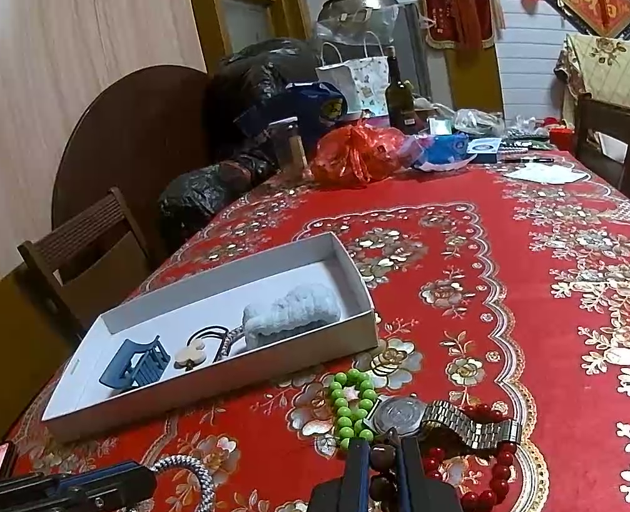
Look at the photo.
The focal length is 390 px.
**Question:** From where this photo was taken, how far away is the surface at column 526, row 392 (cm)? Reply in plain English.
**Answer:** The camera is 21.6cm from the surface at column 526, row 392.

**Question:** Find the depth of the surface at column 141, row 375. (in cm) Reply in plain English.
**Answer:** The camera is 32.4cm from the surface at column 141, row 375.

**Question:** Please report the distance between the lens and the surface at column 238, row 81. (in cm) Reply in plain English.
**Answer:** The surface at column 238, row 81 sits about 143.1cm away.

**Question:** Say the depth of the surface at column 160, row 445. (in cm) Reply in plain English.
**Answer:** 26.4cm, roughly.

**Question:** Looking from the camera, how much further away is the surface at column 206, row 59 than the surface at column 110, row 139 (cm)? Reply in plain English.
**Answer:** About 61.4cm.

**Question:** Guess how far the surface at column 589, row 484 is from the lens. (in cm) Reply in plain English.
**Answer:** The surface at column 589, row 484 sits about 14.0cm away.

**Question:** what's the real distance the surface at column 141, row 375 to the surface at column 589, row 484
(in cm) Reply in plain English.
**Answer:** Roughly 36.3cm.

